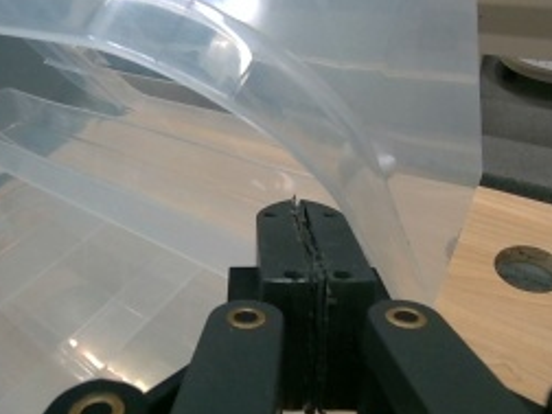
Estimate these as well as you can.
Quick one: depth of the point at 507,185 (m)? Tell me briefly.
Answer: Maybe 1.37 m.
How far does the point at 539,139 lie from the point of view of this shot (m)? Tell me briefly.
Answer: About 1.51 m.
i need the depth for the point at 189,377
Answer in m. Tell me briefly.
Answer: About 0.06 m from the camera.
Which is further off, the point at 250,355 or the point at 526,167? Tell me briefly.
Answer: It's the point at 526,167.
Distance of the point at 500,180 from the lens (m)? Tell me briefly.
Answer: The depth is 1.39 m.
